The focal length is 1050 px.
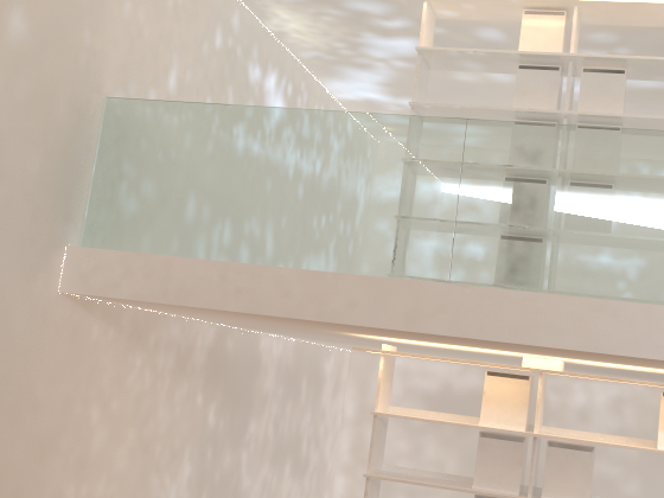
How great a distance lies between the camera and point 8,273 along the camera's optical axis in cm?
464

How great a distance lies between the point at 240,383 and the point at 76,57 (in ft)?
10.2

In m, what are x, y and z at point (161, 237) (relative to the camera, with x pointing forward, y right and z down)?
(5.06, -0.81, -0.06)

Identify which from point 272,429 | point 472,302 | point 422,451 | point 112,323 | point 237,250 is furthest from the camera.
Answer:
point 422,451

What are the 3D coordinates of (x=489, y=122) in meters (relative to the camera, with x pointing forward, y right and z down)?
(4.69, 0.71, -0.57)

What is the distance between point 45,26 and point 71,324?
144 centimetres

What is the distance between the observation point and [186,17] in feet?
19.8

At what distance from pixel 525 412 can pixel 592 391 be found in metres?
4.09

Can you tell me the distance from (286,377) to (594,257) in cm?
428

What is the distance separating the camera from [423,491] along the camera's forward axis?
32.0 feet

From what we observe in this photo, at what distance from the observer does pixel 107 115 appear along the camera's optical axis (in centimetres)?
523

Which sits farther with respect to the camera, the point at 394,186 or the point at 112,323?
the point at 112,323

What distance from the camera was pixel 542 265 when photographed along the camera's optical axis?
4538 mm

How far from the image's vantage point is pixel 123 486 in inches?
232

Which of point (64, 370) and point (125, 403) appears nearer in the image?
point (64, 370)

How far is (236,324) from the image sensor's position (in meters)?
6.54

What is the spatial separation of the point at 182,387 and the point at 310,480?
3.08 meters

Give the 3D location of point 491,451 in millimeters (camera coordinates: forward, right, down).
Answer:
(5637, 851, 1074)

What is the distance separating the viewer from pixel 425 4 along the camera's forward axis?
6.05 meters

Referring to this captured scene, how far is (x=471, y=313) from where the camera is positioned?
4.48 meters

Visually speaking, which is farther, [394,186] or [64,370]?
[64,370]

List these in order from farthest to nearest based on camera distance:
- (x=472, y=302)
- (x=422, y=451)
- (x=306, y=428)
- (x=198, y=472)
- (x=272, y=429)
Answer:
(x=422, y=451) > (x=306, y=428) > (x=272, y=429) > (x=198, y=472) > (x=472, y=302)

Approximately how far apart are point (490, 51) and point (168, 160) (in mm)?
1942
